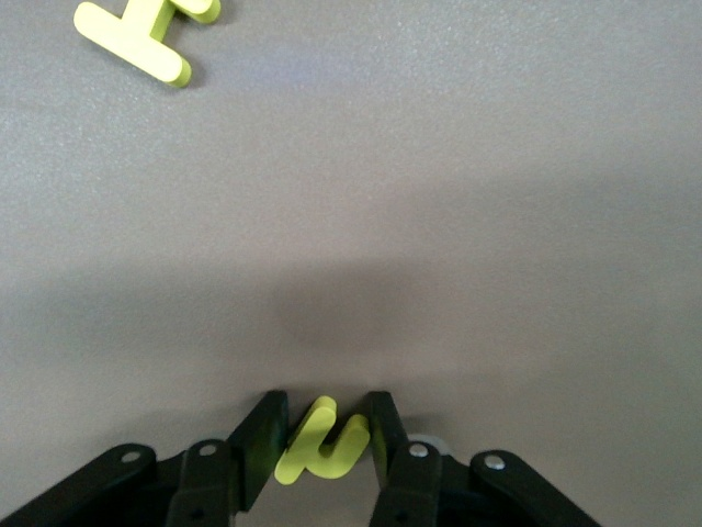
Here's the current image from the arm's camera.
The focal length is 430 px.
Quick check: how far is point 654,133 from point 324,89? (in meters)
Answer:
~0.100 meters
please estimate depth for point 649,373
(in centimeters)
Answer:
~14.5 centimeters
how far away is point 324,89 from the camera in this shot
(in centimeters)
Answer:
~12.4 centimeters
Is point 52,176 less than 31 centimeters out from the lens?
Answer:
yes
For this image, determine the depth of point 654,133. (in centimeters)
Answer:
~12.7 centimeters
